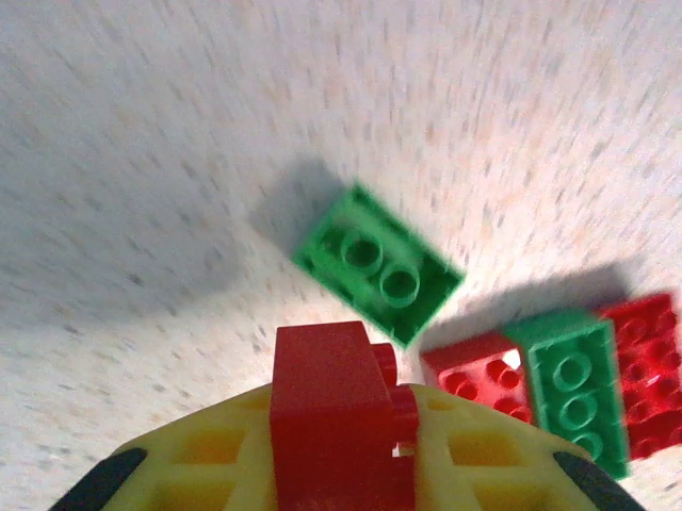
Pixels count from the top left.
As seen in the photo, which lies farther from the camera: the surface at (348,426) or the surface at (177,144)? Use a full sentence.
Of the surface at (348,426) and the surface at (177,144), the camera is farther from the surface at (177,144).

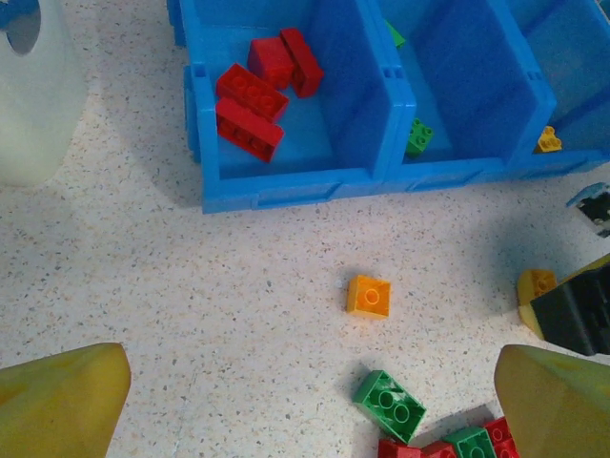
As seen in the photo, which lies farther from the camera: the surface at (263,444) or the surface at (517,419)? Use a full sentence.
Of the surface at (263,444) and the surface at (517,419), the camera is farther from the surface at (263,444).

